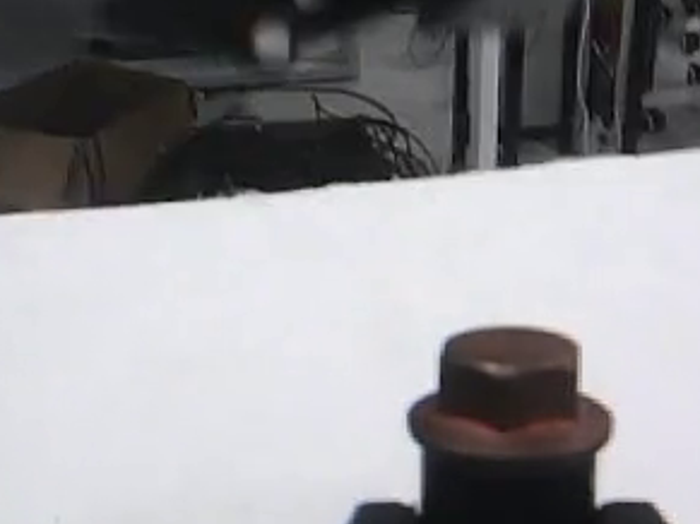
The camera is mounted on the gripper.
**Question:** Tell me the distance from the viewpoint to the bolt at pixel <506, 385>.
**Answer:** 107 millimetres.

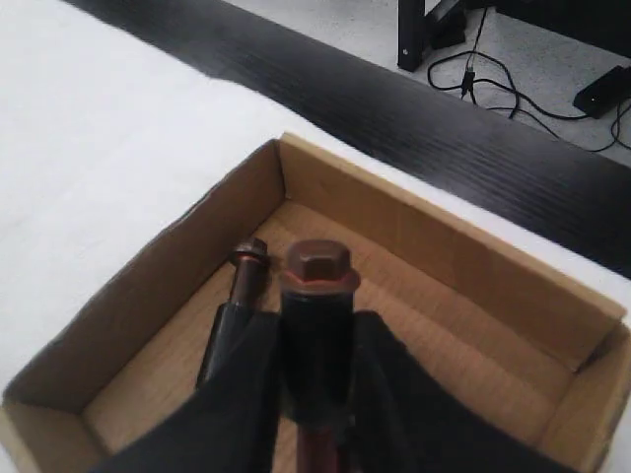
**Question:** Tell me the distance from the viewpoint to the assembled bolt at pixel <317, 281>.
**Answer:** 109 millimetres.

